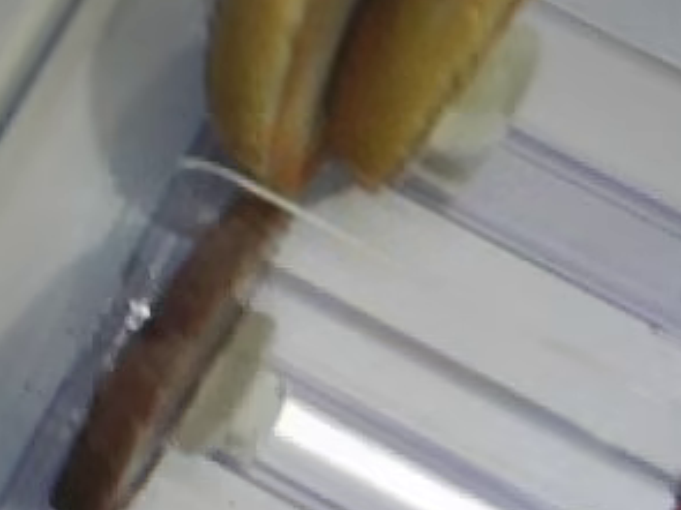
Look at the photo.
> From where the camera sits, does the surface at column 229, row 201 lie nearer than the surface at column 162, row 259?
Yes.
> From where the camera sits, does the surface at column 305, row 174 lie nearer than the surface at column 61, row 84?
Yes.
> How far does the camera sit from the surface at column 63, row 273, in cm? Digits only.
33.3
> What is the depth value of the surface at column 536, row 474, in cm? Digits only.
32.9
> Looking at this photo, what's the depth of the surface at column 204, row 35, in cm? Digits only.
35.5
